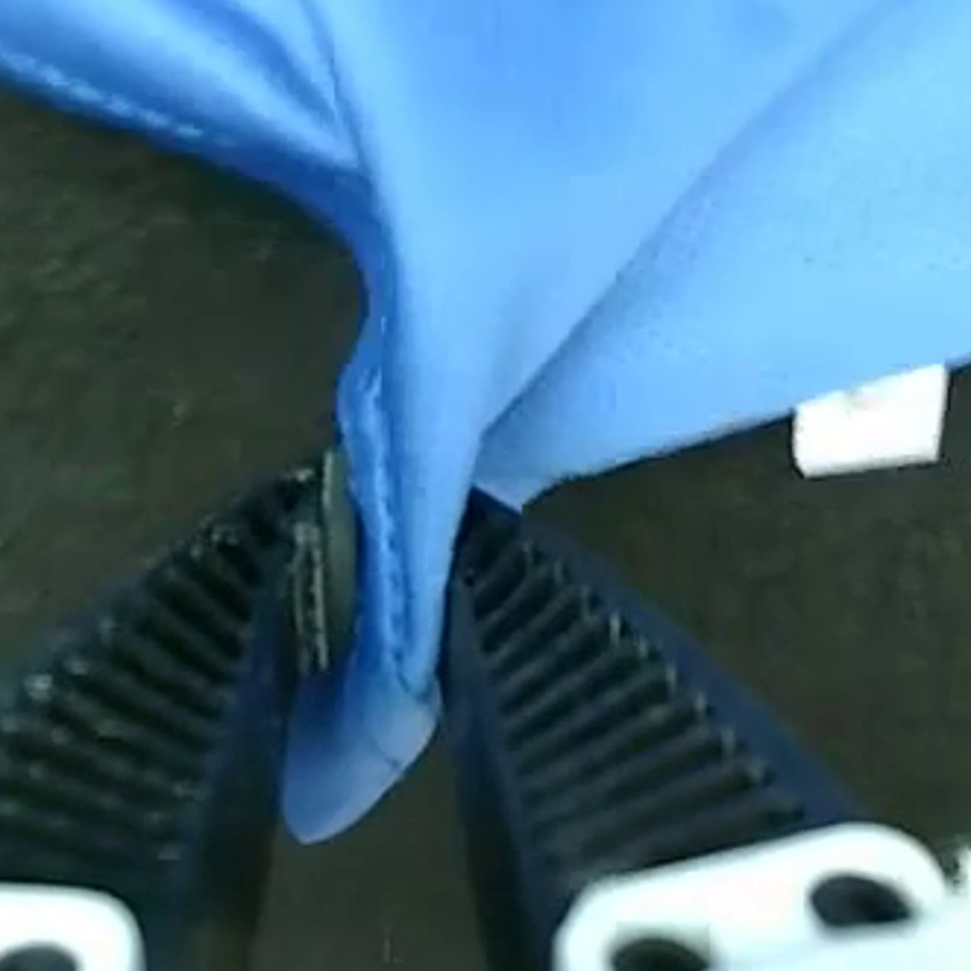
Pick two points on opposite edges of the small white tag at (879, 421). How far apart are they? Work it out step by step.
True span ~ 1.9 cm
Edges: (792, 434), (944, 413)
Apparent span = sqrt((944 - 792)**2 + (434 - 413)**2) = 153 px
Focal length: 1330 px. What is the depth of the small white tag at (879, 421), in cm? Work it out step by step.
Depth = focal length * true span / apparent span = 1330 * 1.9 / 153 = 16.5 cm
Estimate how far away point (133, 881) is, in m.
0.080
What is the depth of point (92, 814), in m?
0.084
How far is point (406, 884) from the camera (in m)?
0.212
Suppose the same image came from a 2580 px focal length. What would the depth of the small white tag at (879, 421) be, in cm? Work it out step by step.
Depth = focal length * true span / apparent span = 2580 * 1.9 / 153 = 32.0 cm
